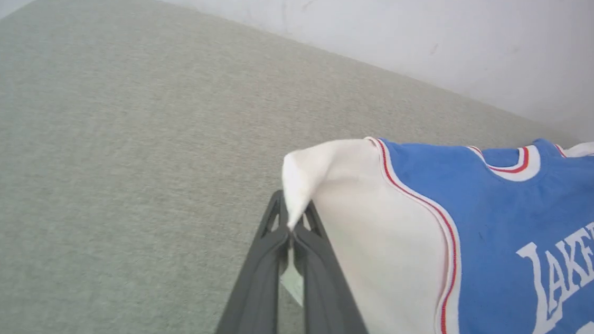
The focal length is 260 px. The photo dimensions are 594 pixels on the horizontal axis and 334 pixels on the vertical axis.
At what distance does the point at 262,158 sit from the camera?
0.204 meters

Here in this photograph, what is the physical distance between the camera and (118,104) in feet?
0.670

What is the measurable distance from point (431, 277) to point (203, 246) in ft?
0.471

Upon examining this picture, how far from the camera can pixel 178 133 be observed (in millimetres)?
201

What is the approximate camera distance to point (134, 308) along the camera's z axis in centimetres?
14.0

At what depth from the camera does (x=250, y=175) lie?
19.3 cm

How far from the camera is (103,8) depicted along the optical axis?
28.3 cm

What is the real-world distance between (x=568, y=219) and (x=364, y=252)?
0.692 ft

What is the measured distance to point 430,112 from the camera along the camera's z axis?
0.302 m

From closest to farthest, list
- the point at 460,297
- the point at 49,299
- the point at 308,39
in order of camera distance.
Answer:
the point at 49,299 → the point at 460,297 → the point at 308,39

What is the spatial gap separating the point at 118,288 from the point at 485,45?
571mm

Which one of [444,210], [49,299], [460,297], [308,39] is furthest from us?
[308,39]

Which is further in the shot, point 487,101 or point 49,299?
point 487,101

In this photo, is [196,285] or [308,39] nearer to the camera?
[196,285]

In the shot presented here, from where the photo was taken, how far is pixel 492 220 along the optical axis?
0.199 metres

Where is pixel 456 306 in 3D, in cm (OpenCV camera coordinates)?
(9.8, 8.6, 15.8)

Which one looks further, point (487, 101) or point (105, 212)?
point (487, 101)

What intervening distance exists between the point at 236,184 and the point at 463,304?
0.547ft

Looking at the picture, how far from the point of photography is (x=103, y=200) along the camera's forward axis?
6.40 inches

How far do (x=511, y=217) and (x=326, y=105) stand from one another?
0.186 meters

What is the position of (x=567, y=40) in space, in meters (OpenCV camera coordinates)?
(0.438, -0.205, 0.388)

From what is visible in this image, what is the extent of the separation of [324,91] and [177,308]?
22.7 cm

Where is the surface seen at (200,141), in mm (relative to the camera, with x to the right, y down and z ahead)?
(-74, -19, 200)
